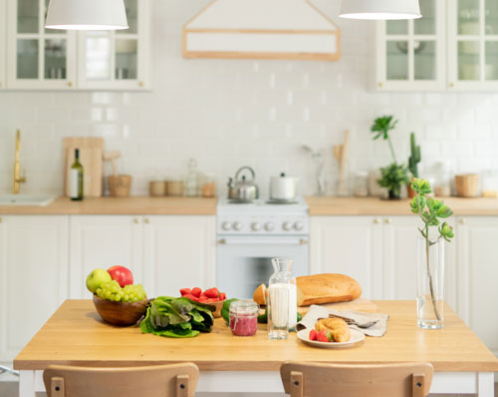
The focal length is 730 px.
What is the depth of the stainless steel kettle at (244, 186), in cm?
483.2
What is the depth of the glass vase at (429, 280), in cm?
245.5
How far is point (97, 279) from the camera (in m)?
2.44
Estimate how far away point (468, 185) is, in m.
5.20
